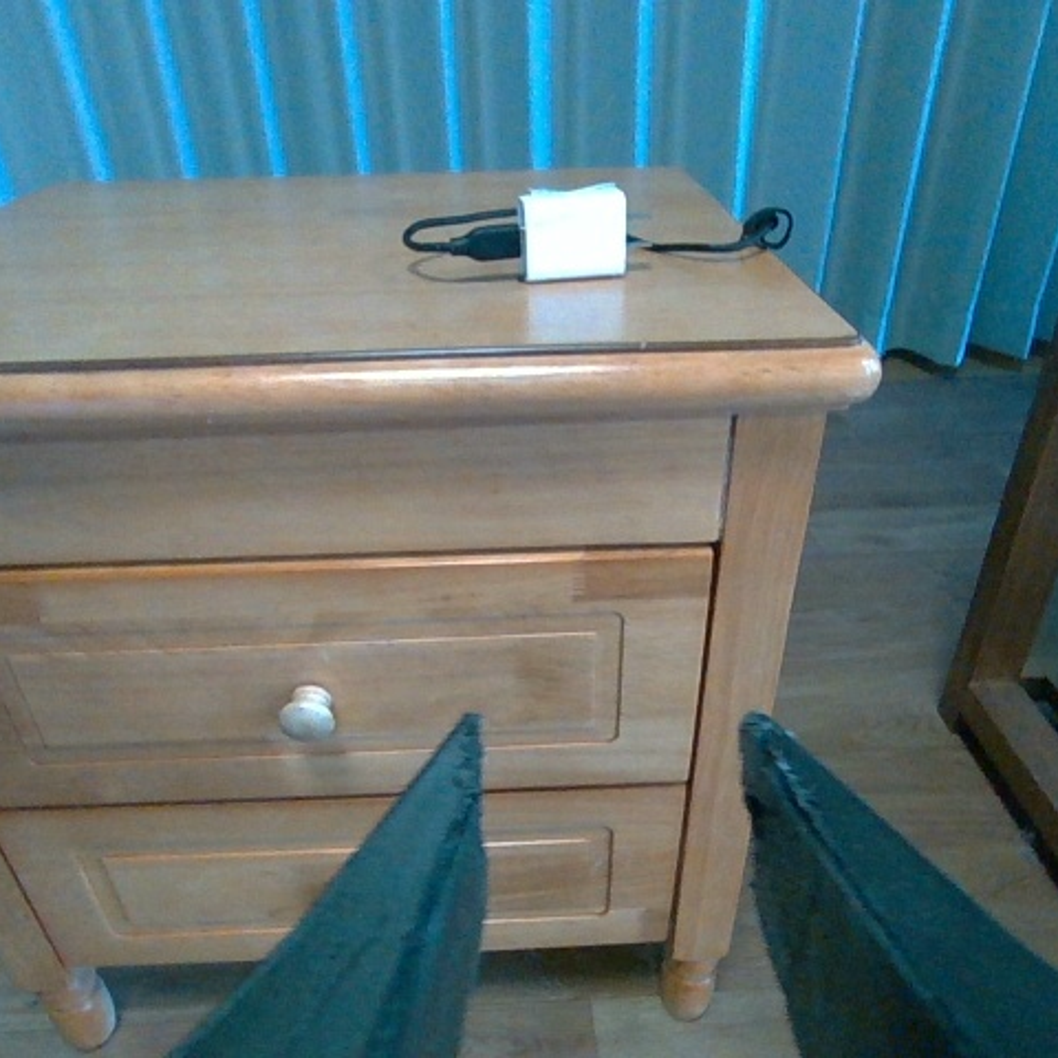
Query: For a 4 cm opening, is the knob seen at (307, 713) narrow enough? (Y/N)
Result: Y
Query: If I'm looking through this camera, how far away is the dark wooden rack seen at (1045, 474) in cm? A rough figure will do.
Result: 70
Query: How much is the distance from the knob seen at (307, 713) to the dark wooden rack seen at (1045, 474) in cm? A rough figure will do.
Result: 61
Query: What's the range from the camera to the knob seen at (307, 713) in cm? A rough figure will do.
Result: 39
